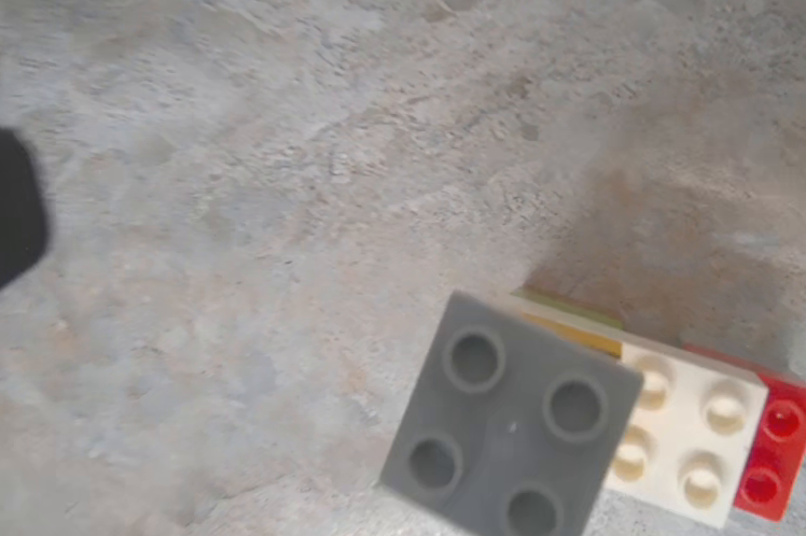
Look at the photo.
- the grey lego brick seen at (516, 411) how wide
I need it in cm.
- ~3.1 centimeters.
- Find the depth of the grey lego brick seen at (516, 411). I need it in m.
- ~0.109 meters.
